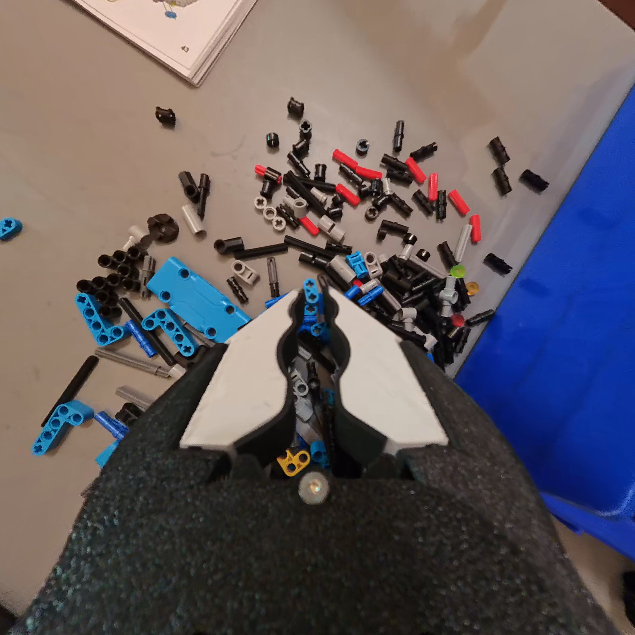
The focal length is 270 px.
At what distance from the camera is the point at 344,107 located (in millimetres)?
159

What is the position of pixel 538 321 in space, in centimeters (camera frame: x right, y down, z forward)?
(10.3, 0.2, 12.4)

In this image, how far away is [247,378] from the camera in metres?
0.08

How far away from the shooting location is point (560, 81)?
0.17m

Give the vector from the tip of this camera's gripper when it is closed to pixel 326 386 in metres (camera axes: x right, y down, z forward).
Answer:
(0.006, 0.056, 0.007)

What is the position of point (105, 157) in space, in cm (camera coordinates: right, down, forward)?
(-12.1, -9.2, 15.3)

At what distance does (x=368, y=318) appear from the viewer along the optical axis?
10.8 centimetres

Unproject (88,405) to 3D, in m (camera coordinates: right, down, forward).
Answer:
(-0.132, 0.051, 0.154)

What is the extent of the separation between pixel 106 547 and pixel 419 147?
0.21 m

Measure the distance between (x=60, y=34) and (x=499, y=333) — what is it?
298 millimetres

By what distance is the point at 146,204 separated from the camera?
0.507 ft

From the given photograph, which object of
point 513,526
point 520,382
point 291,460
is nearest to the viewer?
point 513,526

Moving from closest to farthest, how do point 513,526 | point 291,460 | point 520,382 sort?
point 513,526 → point 520,382 → point 291,460

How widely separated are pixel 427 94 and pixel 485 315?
0.14 metres

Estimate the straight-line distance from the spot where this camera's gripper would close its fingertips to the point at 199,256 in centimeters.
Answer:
7.2

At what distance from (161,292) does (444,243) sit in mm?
165

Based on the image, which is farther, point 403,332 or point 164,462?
point 403,332

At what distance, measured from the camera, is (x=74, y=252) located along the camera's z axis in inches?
6.00

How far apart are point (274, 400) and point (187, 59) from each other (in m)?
0.20

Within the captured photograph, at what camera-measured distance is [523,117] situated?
0.539 ft

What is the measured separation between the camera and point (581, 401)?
0.08 m

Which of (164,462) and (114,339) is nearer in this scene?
(164,462)

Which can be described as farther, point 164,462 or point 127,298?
point 127,298

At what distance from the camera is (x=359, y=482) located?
0.171ft

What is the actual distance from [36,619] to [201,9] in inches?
9.76

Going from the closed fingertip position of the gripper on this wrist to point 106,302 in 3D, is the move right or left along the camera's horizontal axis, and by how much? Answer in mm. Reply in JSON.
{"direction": "left", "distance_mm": 116}

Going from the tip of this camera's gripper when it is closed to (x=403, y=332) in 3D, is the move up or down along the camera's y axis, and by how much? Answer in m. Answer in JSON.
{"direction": "down", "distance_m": 0.024}
